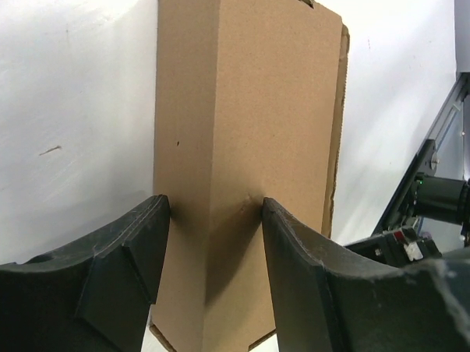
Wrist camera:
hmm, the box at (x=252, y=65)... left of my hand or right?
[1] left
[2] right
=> 2
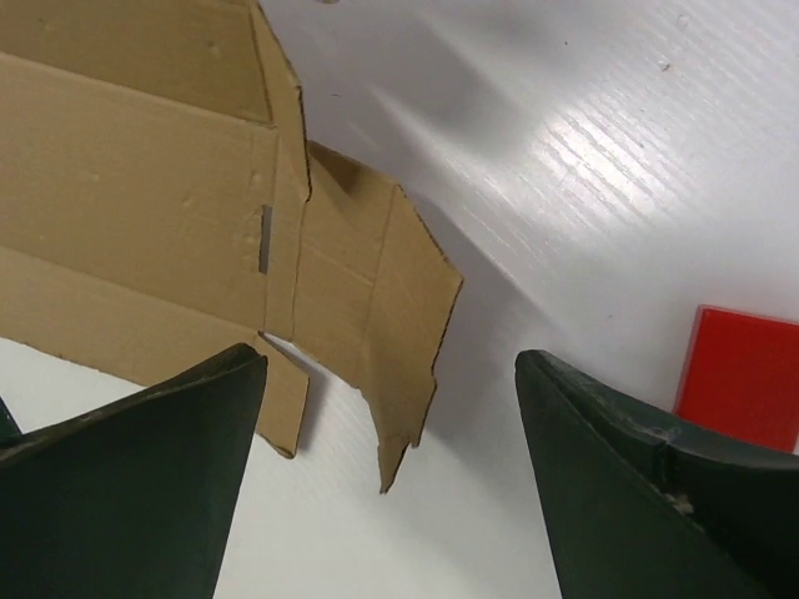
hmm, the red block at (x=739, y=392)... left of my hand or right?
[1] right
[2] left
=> 1
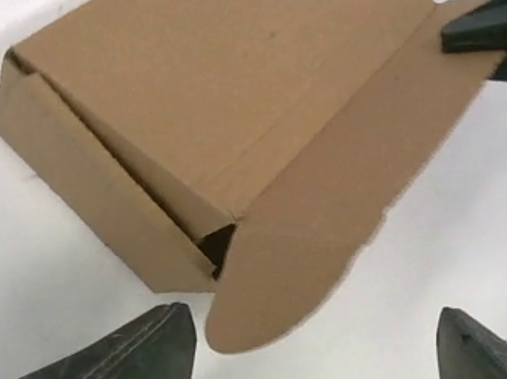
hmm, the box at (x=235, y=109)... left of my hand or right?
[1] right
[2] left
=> 2
